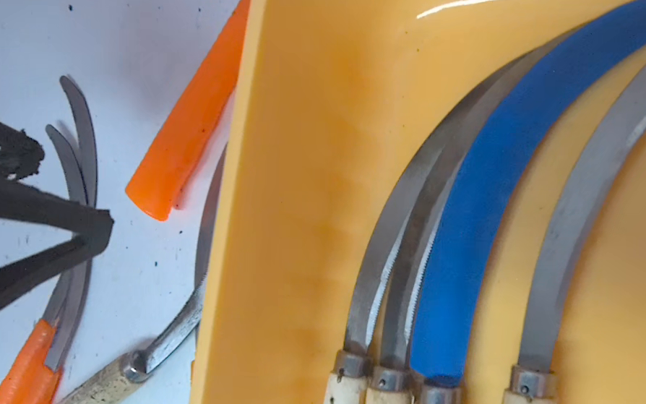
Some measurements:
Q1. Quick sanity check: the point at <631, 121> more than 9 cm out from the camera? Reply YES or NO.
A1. YES.

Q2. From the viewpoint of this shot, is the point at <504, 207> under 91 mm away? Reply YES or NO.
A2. NO.

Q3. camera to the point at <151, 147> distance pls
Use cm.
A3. Approximately 32.0 cm.

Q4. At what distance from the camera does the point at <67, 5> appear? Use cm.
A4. Approximately 43.7 cm.

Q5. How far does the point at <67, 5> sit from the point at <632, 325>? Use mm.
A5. Approximately 445 mm.

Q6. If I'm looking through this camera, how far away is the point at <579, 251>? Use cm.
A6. Approximately 16.7 cm.

